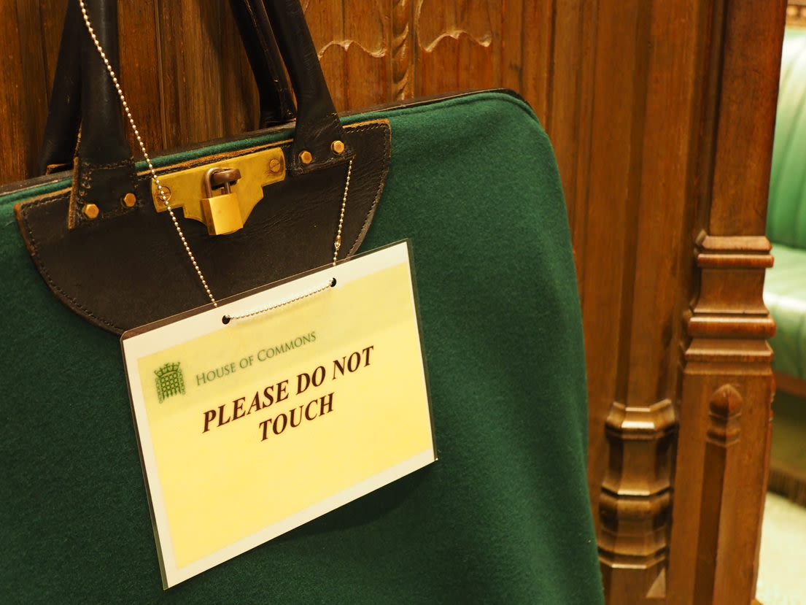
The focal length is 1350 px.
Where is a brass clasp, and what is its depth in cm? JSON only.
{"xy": [224, 177], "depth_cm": 85.4}
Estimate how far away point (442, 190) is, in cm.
97.3
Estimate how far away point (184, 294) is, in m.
0.861
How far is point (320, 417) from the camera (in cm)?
92.3
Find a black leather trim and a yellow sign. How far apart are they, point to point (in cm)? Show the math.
Black leather trim: at (231, 266), depth: about 87.7 cm
Yellow sign: at (279, 406), depth: about 90.1 cm
Offset in the image plane: about 9.8 cm
Depth offset = 90.1 - 87.7 = 2.4 cm
Straight-line distance = sqrt(offset in the image plane^2 + depth offset^2) = sqrt(9.8^2 + 2.4^2) = 10.1 cm
